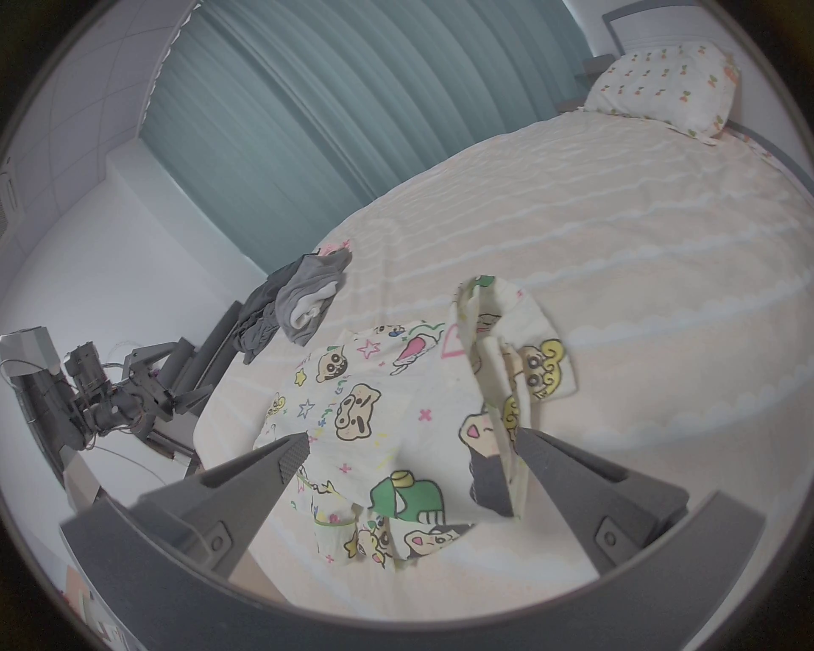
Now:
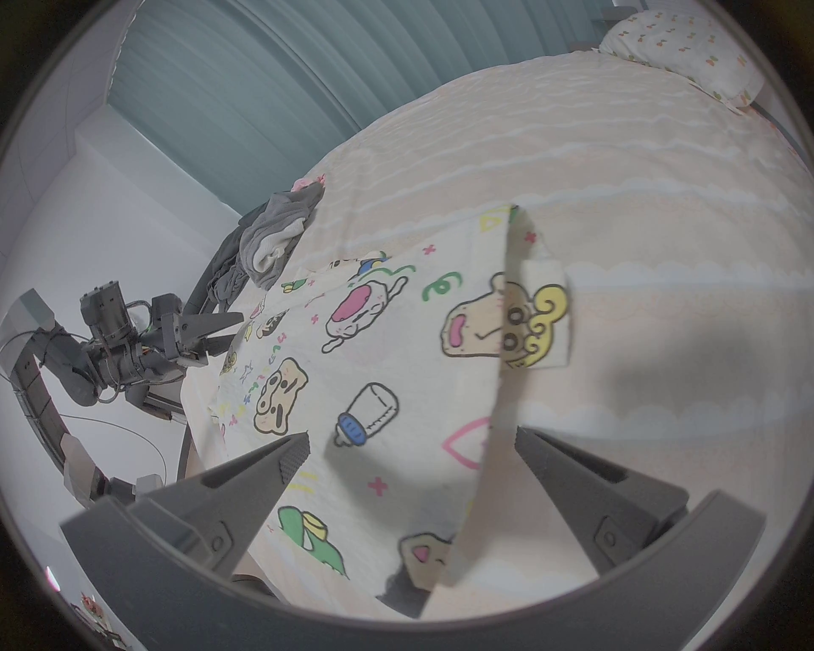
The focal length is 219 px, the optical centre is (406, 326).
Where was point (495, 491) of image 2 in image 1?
[539, 497]
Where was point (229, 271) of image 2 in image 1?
[257, 323]
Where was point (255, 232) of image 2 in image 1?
[292, 292]
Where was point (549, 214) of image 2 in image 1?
[557, 289]
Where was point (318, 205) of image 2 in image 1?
[347, 269]
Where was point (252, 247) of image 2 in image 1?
[289, 305]
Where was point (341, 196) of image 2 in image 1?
[371, 264]
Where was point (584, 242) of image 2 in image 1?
[584, 310]
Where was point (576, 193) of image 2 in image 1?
[577, 270]
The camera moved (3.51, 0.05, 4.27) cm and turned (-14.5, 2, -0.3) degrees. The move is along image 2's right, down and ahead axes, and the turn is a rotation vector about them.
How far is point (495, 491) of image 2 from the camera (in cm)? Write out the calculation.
Match in image 1: (539, 497)
Lens distortion: too large to triangulate
Depth ~ 8.1 cm
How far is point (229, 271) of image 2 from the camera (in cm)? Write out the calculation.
Match in image 1: (257, 323)
Lens distortion: too large to triangulate
Depth ~ 54.3 cm
